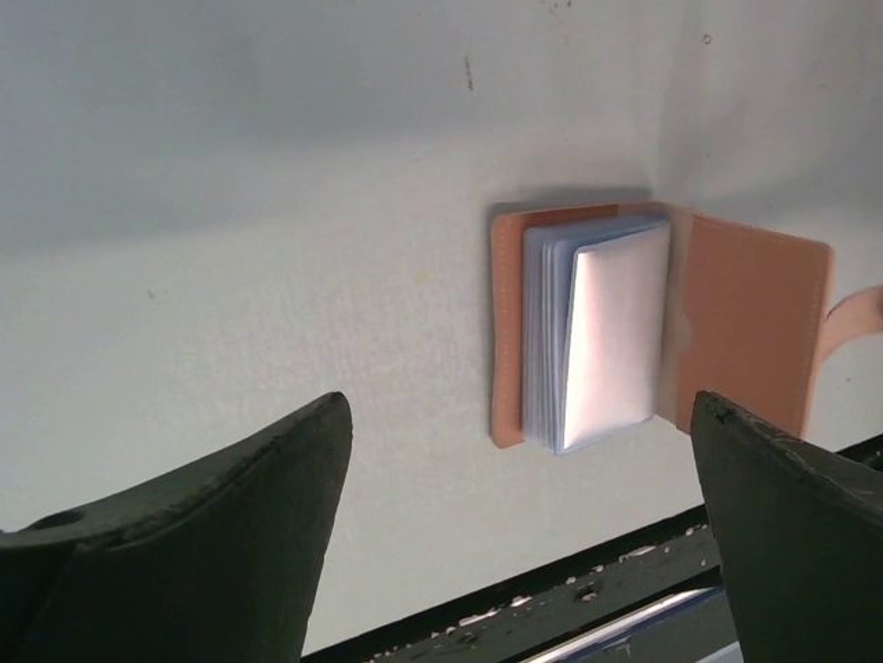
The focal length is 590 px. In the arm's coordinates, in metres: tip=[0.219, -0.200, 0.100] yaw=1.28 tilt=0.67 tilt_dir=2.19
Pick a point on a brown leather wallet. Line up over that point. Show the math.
Brown leather wallet: at (752, 334)
Going straight down, the gripper lands at: (415, 300)
Offset right in the image ≈ 0.114 m
Offset up in the image ≈ -0.012 m
Image right, in the arm's axes = (cos(yaw), sin(yaw)) = (cos(1.28), sin(1.28)) = (0.287, 0.958)
Image up, in the arm's axes = (-sin(yaw), cos(yaw)) = (-0.958, 0.287)
Move = offset right × image right + offset up × image up = 0.114 × (0.287, 0.958) + (-0.012) × (-0.958, 0.287) = (0.044, 0.106) m
Goal = tip + move = (0.219, -0.200) + (0.044, 0.106) = (0.263, -0.094) m
Length of the move = √(0.044² + 0.106²) = 0.115 m
Lined up already (within 0.02 m)? 0.115 ≥ 0.02, so no
